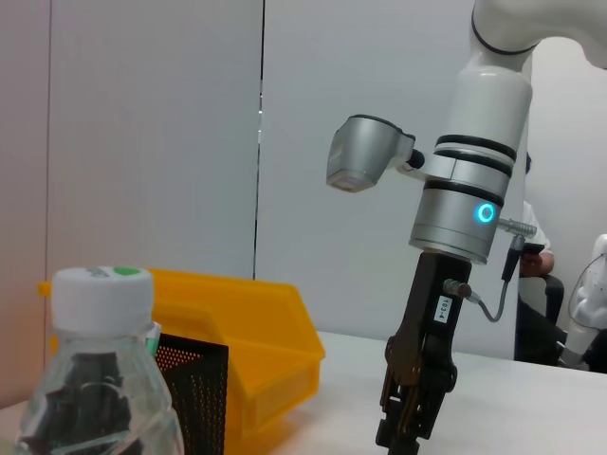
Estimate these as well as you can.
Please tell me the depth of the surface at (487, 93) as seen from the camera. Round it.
42 cm

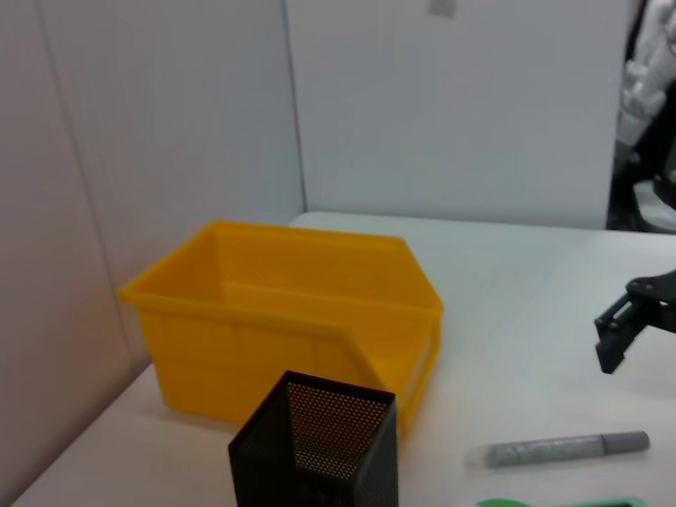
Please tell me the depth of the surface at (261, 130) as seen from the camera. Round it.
80 cm

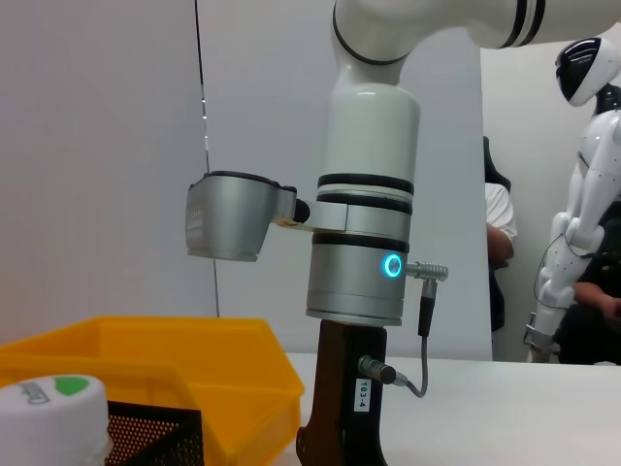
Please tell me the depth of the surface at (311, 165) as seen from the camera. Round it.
86 cm

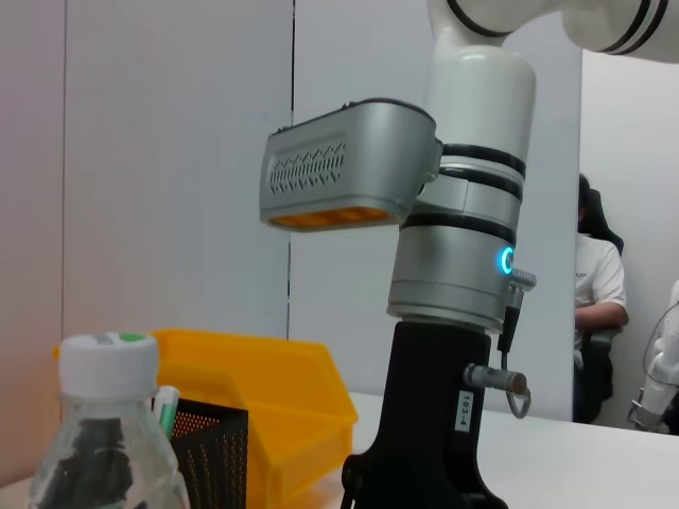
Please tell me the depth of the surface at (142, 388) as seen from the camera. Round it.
22 cm

